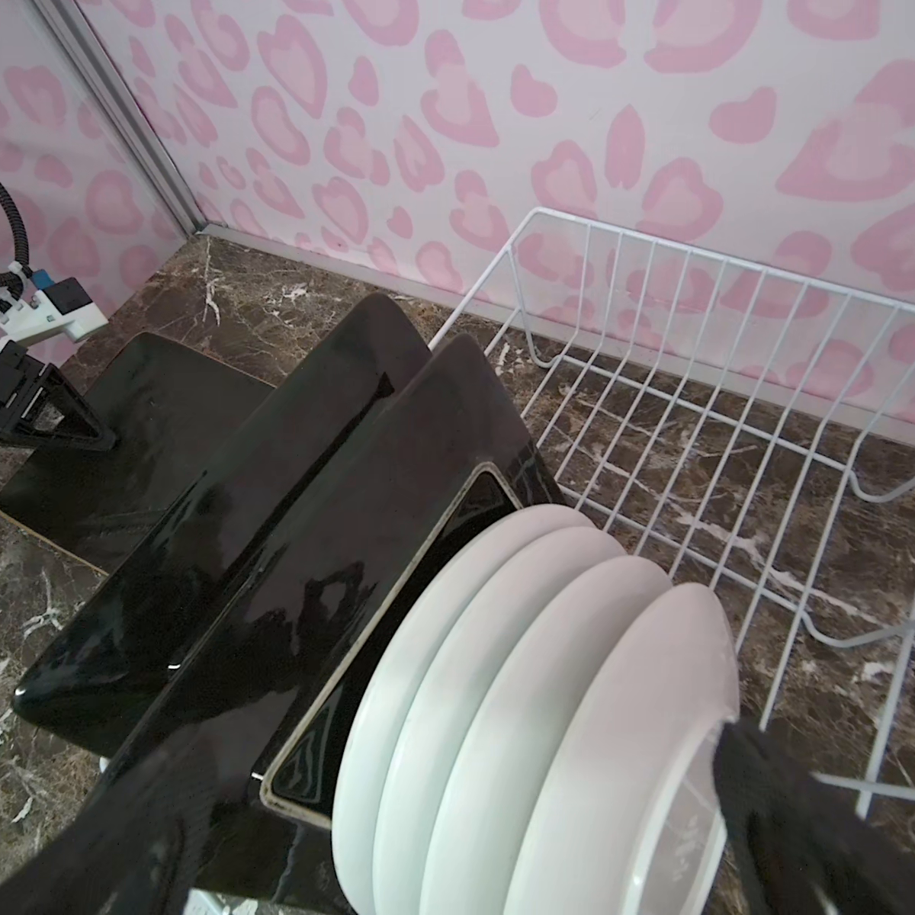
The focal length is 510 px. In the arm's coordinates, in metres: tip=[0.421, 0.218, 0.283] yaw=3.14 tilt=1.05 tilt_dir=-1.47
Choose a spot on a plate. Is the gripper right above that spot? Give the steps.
Plate: pixel (550, 669)
Going straight down, the gripper lands at: (508, 780)
Error right in the picture ≈ 0.016 m
Error up in the picture ≈ 0.033 m
Picture right, in the arm's axes = (cos(yaw), sin(yaw)) = (cos(3.14), sin(3.14)) = (-1.000, 0.002)
Picture up, in the arm's axes = (-sin(yaw), cos(yaw)) = (-0.002, -1.000)
Move = error right × picture right + error up × picture up = 0.016 × (-1.000, 0.002) + 0.033 × (-0.002, -1.000) = (-0.016, -0.033) m
Goal = tip + move = (0.421, 0.218) + (-0.016, -0.033) = (0.405, 0.185) m
Length of the move = √((-0.016)² + (-0.033)²) = 0.037 m
Lined up (within 0.02 m)? 0.037 ≥ 0.02, so no
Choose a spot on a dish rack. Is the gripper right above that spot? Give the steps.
Dish rack: pixel (727, 373)
Going straight down, the gripper lands at: (508, 780)
Error right in the picture ≈ 0.190 m
Error up in the picture ≈ 0.298 m
Picture right, in the arm's axes = (cos(yaw), sin(yaw)) = (cos(3.14), sin(3.14)) = (-1.000, 0.002)
Picture up, in the arm's axes = (-sin(yaw), cos(yaw)) = (-0.002, -1.000)
Move = error right × picture right + error up × picture up = 0.190 × (-1.000, 0.002) + 0.298 × (-0.002, -1.000) = (-0.191, -0.298) m
Goal = tip + move = (0.421, 0.218) + (-0.191, -0.298) = (0.230, -0.080) m
Length of the move = √((-0.191)² + (-0.298)²) = 0.354 m
Lined up (within 0.02 m)? 0.354 ≥ 0.02, so no
